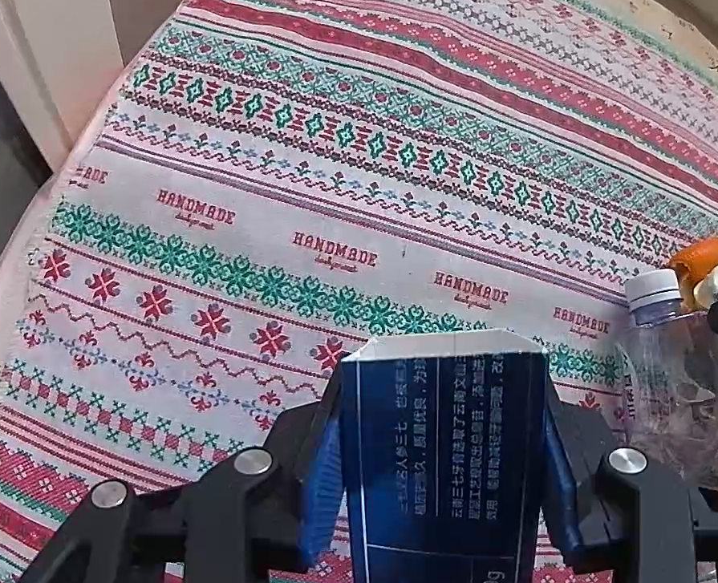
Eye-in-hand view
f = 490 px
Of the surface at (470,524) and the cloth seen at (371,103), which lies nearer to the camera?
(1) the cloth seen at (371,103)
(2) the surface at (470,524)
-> 2
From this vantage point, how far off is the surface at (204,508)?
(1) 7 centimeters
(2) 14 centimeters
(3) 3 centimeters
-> 1
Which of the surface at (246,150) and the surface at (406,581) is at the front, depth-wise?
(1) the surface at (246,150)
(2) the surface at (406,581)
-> 2
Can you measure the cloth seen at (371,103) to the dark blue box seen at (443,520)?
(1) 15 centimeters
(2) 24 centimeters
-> 2
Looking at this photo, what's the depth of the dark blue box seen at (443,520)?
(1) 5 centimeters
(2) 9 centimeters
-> 2
